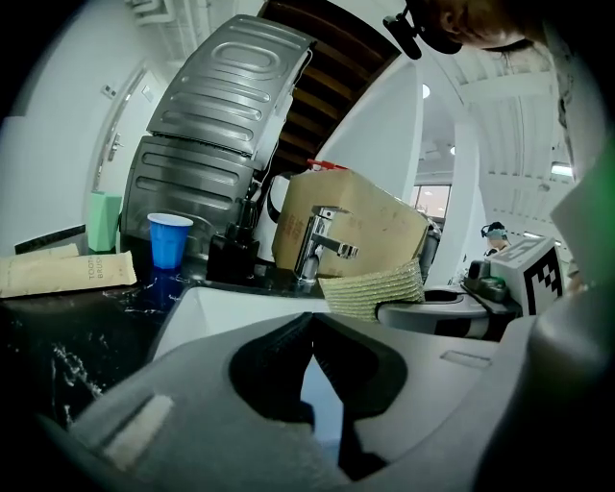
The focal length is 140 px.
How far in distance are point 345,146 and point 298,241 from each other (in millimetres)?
1479

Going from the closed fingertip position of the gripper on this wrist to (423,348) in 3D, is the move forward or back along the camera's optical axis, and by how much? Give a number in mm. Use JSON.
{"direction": "back", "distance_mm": 68}

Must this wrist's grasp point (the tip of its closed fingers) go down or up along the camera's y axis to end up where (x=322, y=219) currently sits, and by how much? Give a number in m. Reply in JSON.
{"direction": "up", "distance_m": 0.100}

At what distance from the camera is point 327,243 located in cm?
24.3

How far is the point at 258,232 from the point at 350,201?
98.3cm

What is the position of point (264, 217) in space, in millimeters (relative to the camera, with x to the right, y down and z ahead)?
(-385, -207, 1194)

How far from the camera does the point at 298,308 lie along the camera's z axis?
0.271 m

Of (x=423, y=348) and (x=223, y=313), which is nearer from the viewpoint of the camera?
(x=423, y=348)

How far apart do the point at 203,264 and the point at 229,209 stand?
12.65 inches

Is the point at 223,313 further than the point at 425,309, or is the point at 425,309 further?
the point at 223,313

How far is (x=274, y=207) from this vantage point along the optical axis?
3.872ft

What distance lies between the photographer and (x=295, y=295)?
0.258 metres

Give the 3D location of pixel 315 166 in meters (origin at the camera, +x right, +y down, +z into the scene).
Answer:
(0.027, -0.353, 0.634)

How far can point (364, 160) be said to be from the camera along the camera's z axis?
110.9 centimetres

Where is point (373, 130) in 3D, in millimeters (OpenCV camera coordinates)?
(568, -1004, 1049)

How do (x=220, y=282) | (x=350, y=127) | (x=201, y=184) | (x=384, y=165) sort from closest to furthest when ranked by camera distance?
(x=220, y=282) < (x=201, y=184) < (x=384, y=165) < (x=350, y=127)

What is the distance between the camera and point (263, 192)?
1366 mm

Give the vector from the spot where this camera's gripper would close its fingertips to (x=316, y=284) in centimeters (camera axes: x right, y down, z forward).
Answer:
(0.7, 4.5, 21.2)

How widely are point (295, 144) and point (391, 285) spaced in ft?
6.737

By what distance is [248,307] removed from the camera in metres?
0.230

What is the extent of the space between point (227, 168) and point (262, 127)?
0.687ft

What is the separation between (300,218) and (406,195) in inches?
27.44

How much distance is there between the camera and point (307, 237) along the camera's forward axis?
0.314 meters

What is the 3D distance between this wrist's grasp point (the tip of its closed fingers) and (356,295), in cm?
5.5

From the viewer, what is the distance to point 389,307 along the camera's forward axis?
0.390 feet

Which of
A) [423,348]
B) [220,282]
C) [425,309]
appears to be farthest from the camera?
[220,282]

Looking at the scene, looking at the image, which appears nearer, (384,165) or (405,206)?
(405,206)
